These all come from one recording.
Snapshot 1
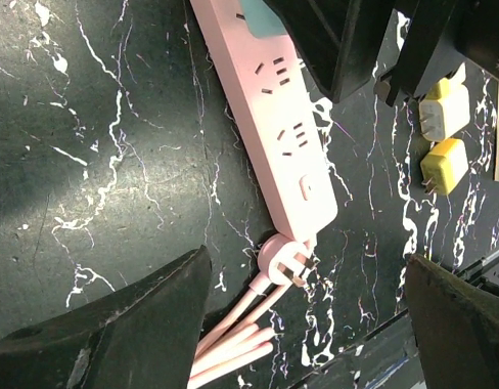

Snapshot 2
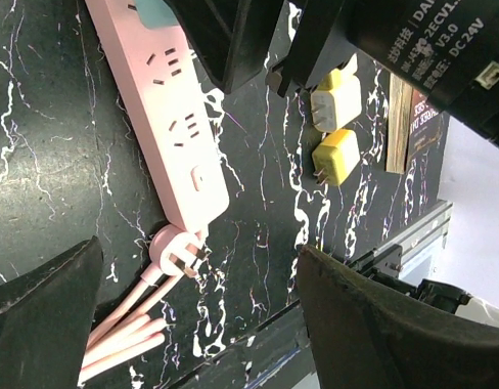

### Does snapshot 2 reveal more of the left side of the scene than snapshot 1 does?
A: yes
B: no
B

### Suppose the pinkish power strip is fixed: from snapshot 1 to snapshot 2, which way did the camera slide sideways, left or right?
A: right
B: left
A

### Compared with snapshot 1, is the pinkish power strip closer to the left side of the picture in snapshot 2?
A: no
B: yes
B

